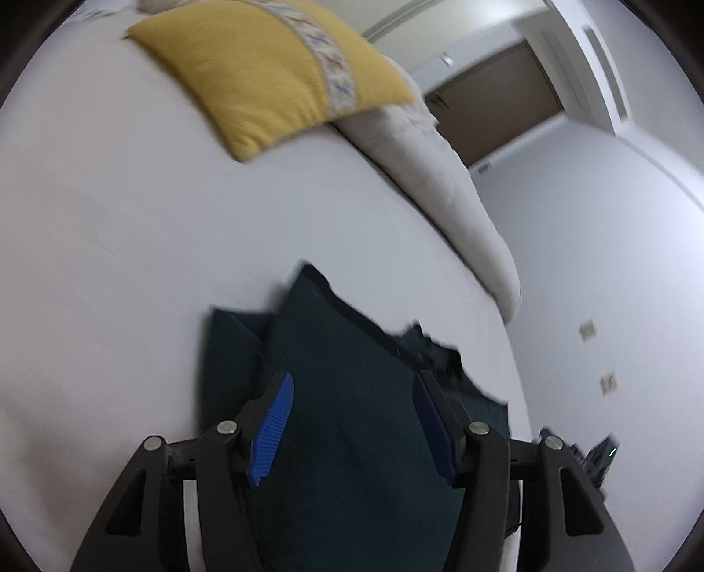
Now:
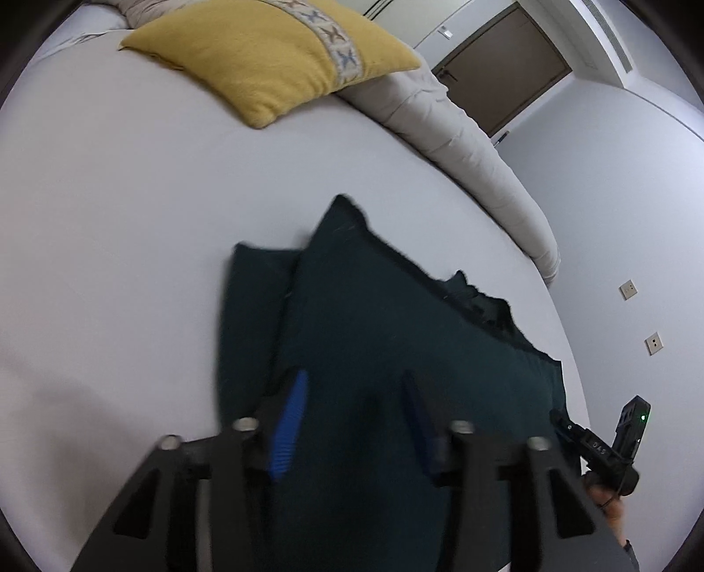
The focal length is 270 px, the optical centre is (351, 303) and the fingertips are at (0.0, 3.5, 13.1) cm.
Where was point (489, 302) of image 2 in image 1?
[441, 352]
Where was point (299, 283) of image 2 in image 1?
[270, 343]
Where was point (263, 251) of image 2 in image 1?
[237, 314]
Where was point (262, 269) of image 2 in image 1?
[236, 333]
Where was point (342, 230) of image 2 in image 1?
[308, 294]
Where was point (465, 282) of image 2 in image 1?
[420, 333]
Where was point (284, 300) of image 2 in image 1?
[256, 358]
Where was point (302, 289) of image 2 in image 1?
[272, 349]
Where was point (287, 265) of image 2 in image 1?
[259, 327]
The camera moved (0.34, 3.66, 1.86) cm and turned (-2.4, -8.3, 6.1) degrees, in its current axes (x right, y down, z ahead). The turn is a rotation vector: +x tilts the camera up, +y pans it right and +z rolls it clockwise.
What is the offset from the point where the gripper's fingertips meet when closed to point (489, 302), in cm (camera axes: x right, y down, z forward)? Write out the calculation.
Match in image 1: (441, 352)
Lens distortion: too large to triangulate
Estimated depth ≈ 30.2 cm
Right of the camera ≈ 17.0 cm
Down from the camera ≈ -0.1 cm
From the fingertips = (right, down, depth) - fingertips = (17.0, -0.1, 30.2) - (0.0, 3.5, 13.1) = (17.0, -3.6, 17.1) cm
Is that point where the fingertips would close? no
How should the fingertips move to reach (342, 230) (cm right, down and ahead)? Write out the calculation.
Match in image 1: (308, 294)
Lens distortion: small
Without the rotation = (308, 294) rotated by (2.4, 8.3, -6.1) degrees = (346, 285)
Shift in y = 285 - 230 = 55 px
Pixels from centre = 285 - 303 = -18 px
Depth = (focal length × move down - pixels from centre × move ahead) / shift = (270 × 3.66 - (-18) × 1.86) / 55 = (988.2 - (-33.48)) / 55 = 1021.68 / 55 = 18.6 cm
Right of the camera ≈ -0.7 cm
Down from the camera ≈ -5.2 cm
From the fingertips = (right, down, depth) - fingertips = (-0.7, -5.2, 18.6) - (0.0, 3.5, 13.1) = (-0.7, -8.7, 5.5) cm
Is that point where the fingertips would close? no
